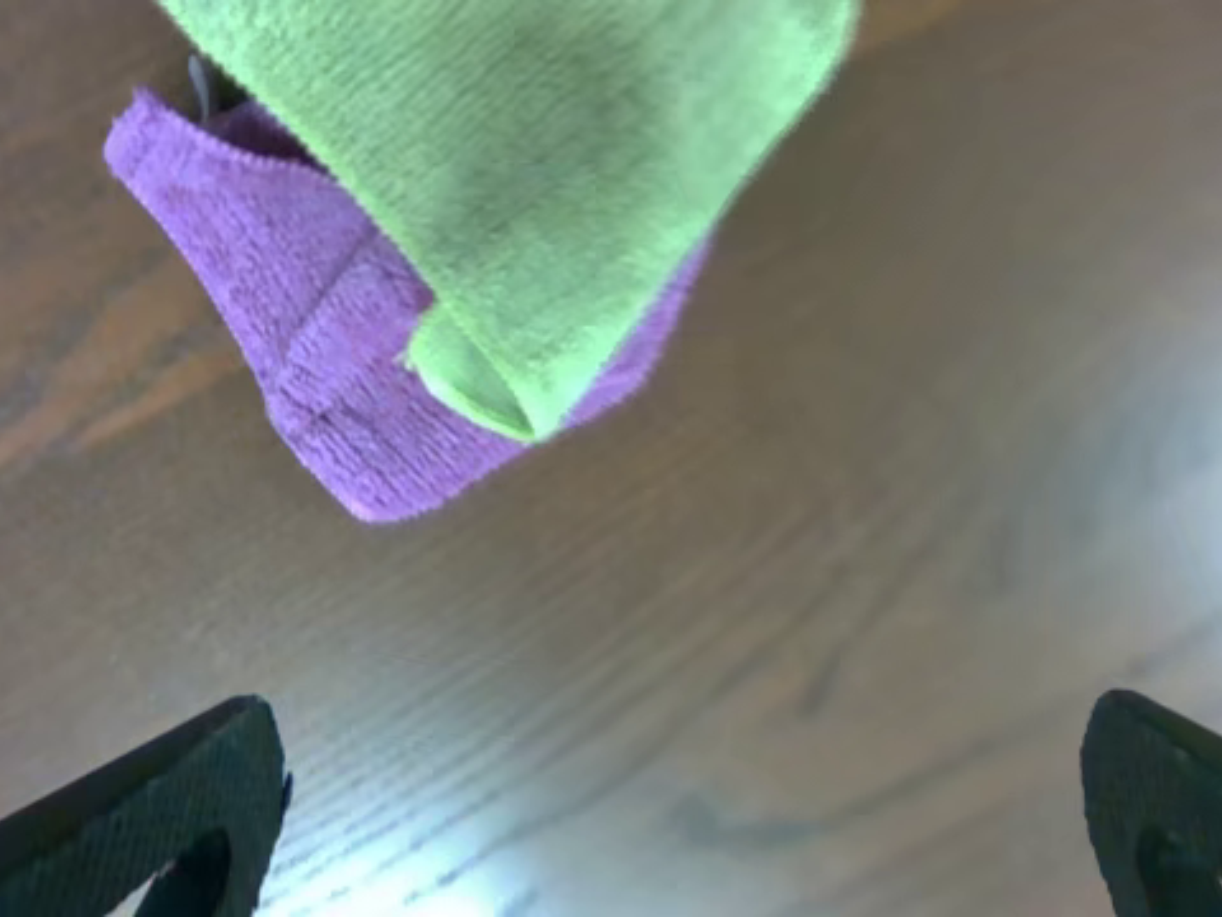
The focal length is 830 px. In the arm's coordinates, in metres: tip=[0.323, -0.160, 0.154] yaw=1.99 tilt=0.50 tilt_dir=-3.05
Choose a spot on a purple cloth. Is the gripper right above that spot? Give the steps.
Purple cloth: pixel (316, 291)
Where the gripper would land: (582, 588)
Gap right in the picture: about -0.077 m
Gap up in the picture: about 0.087 m
Picture right, in the arm's axes = (cos(yaw), sin(yaw)) = (cos(1.99), sin(1.99)) = (-0.407, 0.913)
Picture up, in the arm's axes = (-sin(yaw), cos(yaw)) = (-0.913, -0.407)
Move = gap right * picture right + gap up * picture up = -0.077 * (-0.407, 0.913) + 0.087 * (-0.913, -0.407) = (-0.048, -0.106) m
New position = tip + move = (0.323, -0.160) + (-0.048, -0.106) = (0.275, -0.266) m
Length of the move = sqrt((-0.048)^2 + (-0.106)^2) = 0.116 m
Lined up (within 0.02 m)? 0.116 >= 0.02, so no
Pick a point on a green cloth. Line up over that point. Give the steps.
Green cloth: pixel (543, 131)
Where the gripper would land: (582, 588)
Gap right in the picture: about -0.015 m
Gap up in the picture: about 0.115 m
Picture right, in the arm's axes = (cos(yaw), sin(yaw)) = (cos(1.99), sin(1.99)) = (-0.407, 0.913)
Picture up, in the arm's axes = (-sin(yaw), cos(yaw)) = (-0.913, -0.407)
Move = gap right * picture right + gap up * picture up = -0.015 * (-0.407, 0.913) + 0.115 * (-0.913, -0.407) = (-0.099, -0.060) m
New position = tip + move = (0.323, -0.160) + (-0.099, -0.060) = (0.224, -0.220) m
Length of the move = sqrt((-0.099)^2 + (-0.060)^2) = 0.116 m
Lined up before the move (within 0.02 m)? 0.116 >= 0.02, so no
